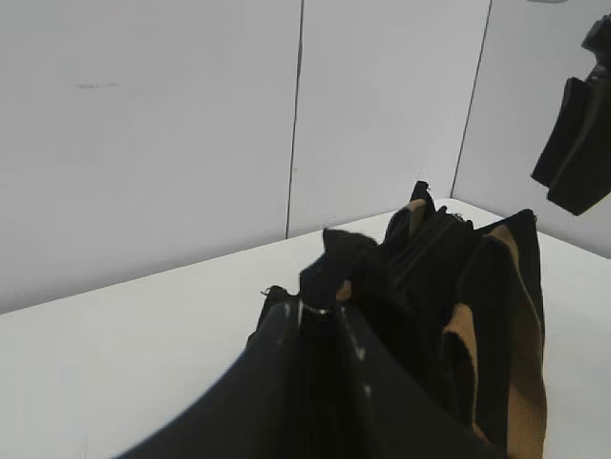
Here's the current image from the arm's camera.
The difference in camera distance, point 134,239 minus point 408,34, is -0.18 m.
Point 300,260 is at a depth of 0.62 m.
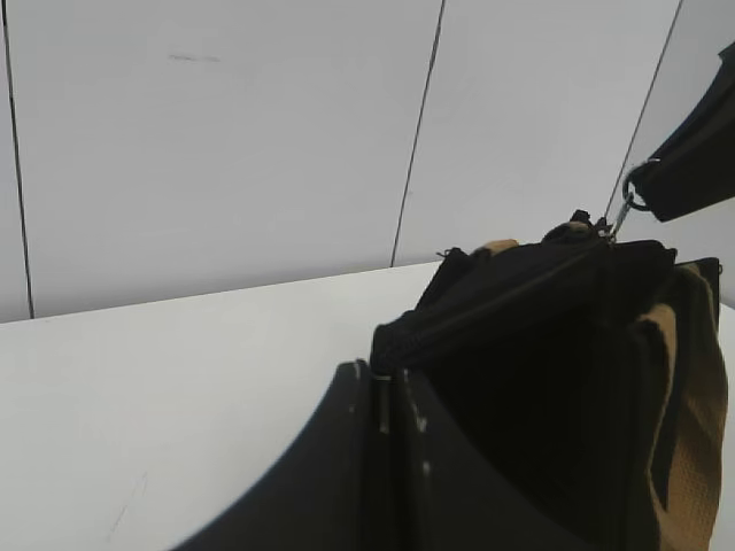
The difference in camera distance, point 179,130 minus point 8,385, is 0.10 m.
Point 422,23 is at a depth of 0.58 m.
